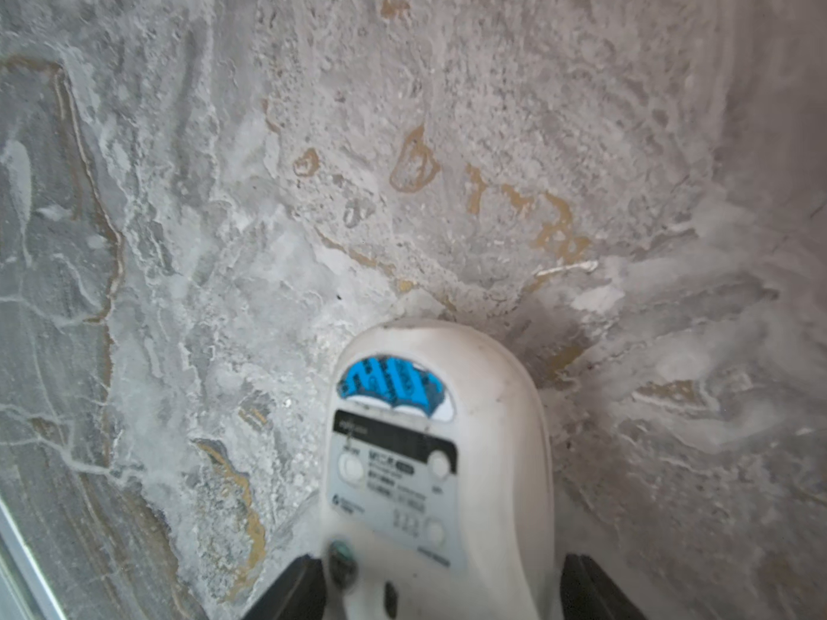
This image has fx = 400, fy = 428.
wrist-cam gripper alignment to the white plastic computer mouse at pixel (441, 480): Left: 0.1 cm, up: 3.5 cm.
distance camera to the white plastic computer mouse at pixel (441, 480): 7.4 cm.
